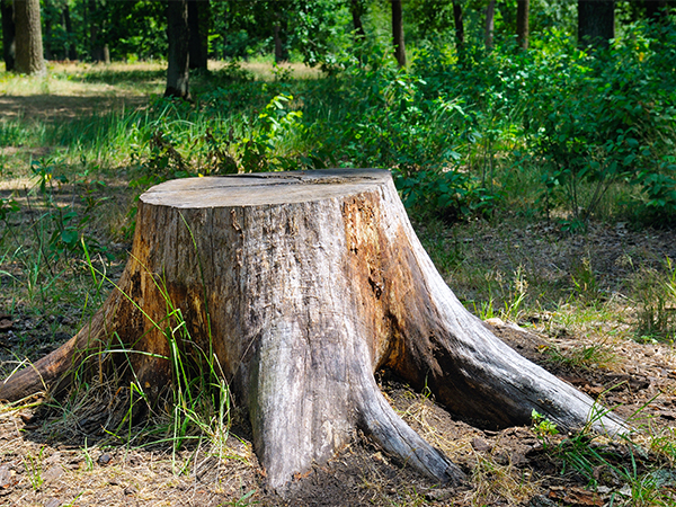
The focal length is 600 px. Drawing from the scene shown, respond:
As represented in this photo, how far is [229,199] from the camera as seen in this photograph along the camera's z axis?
2357 mm

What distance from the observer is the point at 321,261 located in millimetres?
2275

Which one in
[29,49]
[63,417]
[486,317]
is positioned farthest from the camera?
[29,49]

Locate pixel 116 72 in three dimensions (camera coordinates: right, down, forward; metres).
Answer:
(-6.19, -5.06, 16.57)

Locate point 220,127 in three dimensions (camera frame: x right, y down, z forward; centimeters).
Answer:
(-146, -156, 739)

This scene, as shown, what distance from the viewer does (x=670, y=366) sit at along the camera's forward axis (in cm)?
297

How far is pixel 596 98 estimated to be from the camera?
553 cm

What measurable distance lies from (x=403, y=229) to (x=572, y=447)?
1.08 m

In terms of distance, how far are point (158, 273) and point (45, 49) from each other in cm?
4852

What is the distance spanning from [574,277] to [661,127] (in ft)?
6.22

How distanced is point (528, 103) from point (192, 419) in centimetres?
585

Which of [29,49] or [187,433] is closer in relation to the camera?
[187,433]

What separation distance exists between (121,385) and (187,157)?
14.3ft

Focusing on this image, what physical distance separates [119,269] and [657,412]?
3640mm

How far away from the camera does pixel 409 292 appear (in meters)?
2.56

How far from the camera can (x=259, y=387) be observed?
2186mm

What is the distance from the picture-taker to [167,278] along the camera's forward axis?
2.33 m

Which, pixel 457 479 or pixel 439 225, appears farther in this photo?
pixel 439 225

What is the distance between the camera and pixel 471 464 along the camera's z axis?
6.96 feet

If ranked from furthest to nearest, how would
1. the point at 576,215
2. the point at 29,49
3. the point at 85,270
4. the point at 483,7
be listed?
1. the point at 483,7
2. the point at 29,49
3. the point at 576,215
4. the point at 85,270

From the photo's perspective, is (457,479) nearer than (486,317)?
Yes

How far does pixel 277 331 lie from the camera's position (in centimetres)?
221

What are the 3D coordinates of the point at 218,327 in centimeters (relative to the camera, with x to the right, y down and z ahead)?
(-46, 29, 230)
